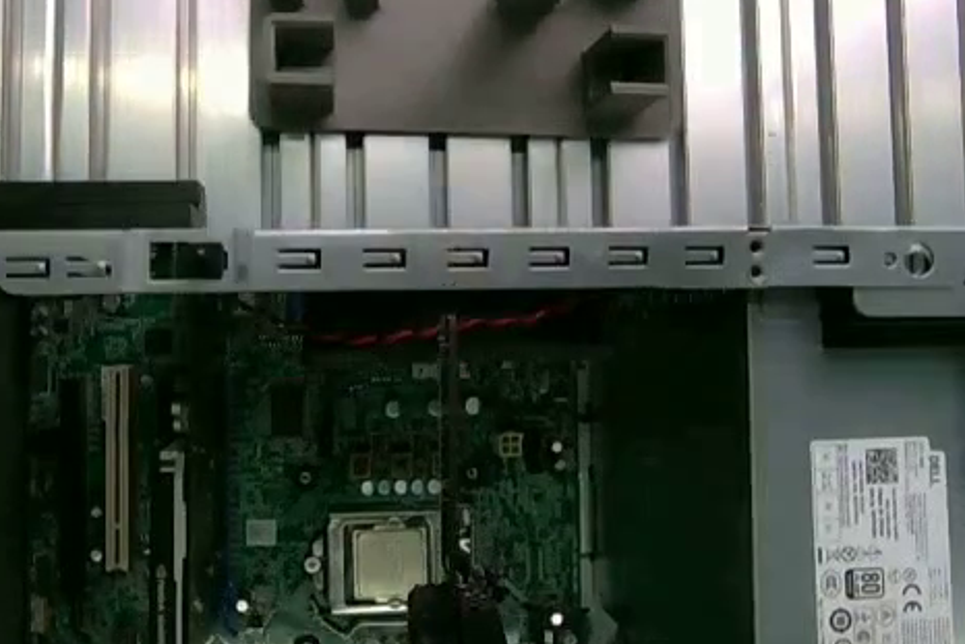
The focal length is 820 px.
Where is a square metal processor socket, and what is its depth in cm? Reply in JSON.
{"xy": [384, 553], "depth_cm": 36.3}
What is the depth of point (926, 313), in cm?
23.2
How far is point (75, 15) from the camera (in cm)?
37.9
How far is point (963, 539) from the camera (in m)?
0.24
